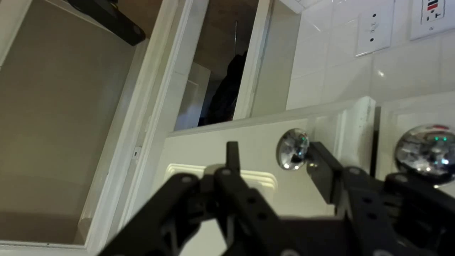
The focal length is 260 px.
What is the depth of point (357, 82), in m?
0.559
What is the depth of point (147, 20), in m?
2.572
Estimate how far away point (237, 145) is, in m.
0.158
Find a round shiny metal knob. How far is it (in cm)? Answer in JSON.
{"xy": [294, 141], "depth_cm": 19.0}
